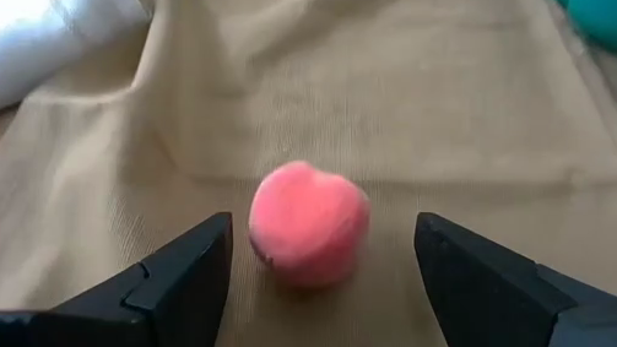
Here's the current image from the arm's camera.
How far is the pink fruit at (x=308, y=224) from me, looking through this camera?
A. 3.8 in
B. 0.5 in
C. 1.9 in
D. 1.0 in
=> A. 3.8 in
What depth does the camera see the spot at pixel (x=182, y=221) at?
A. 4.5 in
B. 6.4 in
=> A. 4.5 in
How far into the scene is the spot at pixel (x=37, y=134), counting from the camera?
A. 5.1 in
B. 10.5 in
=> A. 5.1 in
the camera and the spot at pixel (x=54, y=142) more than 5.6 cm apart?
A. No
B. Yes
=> B. Yes
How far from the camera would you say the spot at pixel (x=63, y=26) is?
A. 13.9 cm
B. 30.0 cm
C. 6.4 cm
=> A. 13.9 cm
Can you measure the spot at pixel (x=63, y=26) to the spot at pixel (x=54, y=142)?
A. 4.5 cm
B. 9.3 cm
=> A. 4.5 cm
